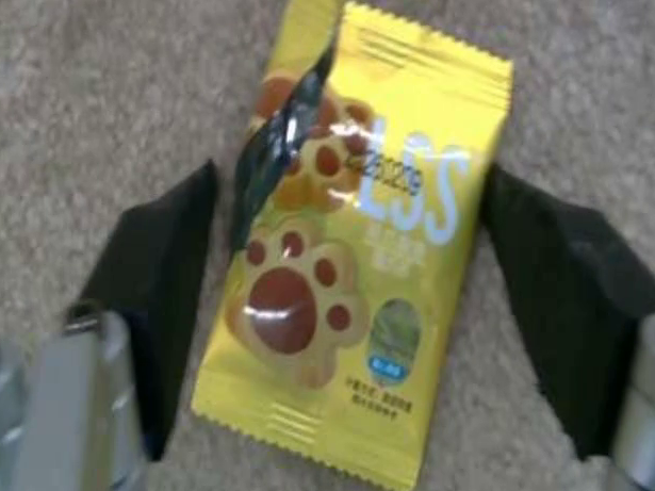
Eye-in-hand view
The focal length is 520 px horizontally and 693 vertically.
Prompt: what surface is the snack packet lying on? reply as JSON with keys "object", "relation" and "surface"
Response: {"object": "snack packet", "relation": "on", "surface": "grey-brown speckled carpet-like surface"}

Prompt: Along the viewing direction, how far away is the point at (295,432)?
Response: It's 12.2 centimetres away.

Prompt: What's the distance from my viewpoint to the point at (223,175)?
Response: Roughly 12.8 centimetres.

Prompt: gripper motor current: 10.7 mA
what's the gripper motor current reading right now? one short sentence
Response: The gripper motor current is 10.7 mA.

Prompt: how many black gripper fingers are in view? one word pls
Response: Two

Prompt: distance between the point at (271,378) and the small yellow wrapper seen at (354,267)?
Response: Around 2.7 centimetres, point to point.

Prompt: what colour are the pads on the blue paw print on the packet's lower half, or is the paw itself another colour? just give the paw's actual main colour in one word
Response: Tan

